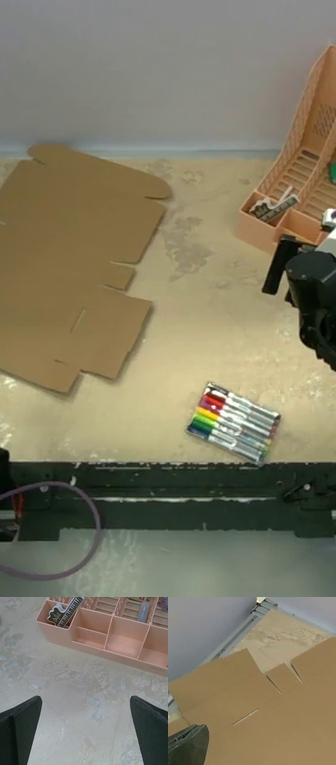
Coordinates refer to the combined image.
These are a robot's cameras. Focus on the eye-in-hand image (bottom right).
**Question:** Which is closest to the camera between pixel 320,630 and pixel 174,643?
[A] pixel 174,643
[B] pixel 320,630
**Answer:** A

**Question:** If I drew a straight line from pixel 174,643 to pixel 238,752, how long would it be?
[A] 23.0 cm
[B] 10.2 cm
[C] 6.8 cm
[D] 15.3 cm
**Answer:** A

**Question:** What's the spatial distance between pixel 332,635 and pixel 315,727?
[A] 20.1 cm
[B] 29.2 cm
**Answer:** B

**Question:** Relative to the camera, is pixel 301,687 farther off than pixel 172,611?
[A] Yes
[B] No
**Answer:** A

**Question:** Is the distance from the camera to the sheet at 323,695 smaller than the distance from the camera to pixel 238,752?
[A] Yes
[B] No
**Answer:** B

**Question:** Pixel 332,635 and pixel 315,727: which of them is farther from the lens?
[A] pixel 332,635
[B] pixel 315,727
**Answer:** A

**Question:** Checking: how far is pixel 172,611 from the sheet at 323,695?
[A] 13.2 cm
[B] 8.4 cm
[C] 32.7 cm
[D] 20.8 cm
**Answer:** C

